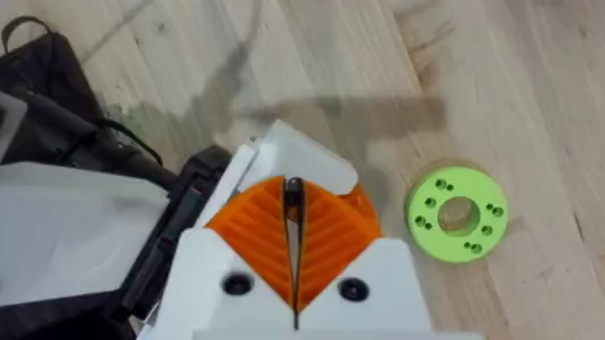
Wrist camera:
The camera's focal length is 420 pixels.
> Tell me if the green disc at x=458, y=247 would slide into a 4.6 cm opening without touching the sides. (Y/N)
N.
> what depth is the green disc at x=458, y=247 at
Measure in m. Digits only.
0.390
